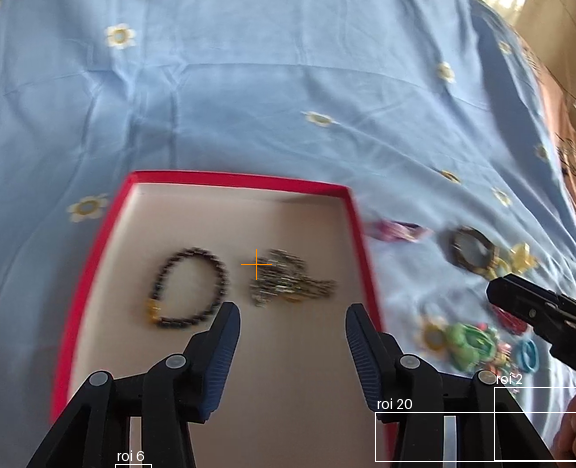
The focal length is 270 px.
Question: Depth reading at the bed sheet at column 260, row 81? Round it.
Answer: roughly 36 cm

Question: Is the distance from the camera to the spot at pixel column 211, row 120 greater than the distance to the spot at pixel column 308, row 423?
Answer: yes

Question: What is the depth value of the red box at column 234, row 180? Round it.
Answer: roughly 24 cm

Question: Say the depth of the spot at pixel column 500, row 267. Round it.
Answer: roughly 26 cm

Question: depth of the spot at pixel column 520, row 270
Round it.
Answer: roughly 25 cm

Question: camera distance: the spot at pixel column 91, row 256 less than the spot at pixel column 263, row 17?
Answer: yes

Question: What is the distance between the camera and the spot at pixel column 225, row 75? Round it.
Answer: roughly 35 cm

